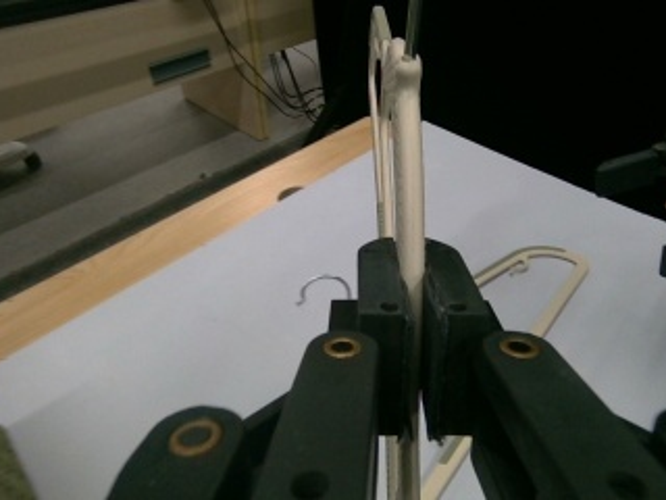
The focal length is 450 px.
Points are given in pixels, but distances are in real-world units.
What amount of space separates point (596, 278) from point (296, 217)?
13.06 inches

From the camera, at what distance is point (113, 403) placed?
0.37m

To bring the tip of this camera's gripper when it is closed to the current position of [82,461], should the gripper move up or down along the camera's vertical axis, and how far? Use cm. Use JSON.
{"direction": "down", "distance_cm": 14.6}

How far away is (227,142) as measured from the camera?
1846 mm

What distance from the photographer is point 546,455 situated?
0.05 m

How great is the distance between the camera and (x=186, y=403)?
14.50 inches

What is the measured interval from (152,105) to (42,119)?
872mm

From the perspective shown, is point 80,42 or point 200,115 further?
point 200,115

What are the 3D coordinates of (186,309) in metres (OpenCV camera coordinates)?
(-0.139, 0.056, 0.438)

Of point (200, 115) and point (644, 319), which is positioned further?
point (200, 115)

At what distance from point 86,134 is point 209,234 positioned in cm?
168.9

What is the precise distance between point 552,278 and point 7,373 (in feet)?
1.67

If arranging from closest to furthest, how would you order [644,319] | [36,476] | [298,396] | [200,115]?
1. [298,396]
2. [36,476]
3. [644,319]
4. [200,115]

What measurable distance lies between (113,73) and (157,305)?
118.1 cm

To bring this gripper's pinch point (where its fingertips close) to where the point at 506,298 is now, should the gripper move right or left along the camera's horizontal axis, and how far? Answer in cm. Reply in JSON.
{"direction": "right", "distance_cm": 15.5}

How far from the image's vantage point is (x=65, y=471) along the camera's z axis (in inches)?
13.06

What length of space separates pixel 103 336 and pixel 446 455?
1.027ft

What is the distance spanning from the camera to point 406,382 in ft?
0.27

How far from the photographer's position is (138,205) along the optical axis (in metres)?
1.57

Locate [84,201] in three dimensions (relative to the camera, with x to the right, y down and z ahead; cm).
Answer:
(-85.0, -16.8, 159.3)

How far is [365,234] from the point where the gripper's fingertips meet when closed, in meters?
0.40

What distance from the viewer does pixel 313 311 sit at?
17.01 inches

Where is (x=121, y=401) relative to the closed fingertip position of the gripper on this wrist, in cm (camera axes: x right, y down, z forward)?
(-18.5, 11.4, 25.9)

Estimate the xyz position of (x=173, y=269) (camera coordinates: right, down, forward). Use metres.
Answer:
(-0.164, 0.020, 0.477)

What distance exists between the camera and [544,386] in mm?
59

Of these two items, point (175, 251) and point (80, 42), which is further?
point (80, 42)

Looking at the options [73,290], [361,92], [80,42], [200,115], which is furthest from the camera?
[200,115]
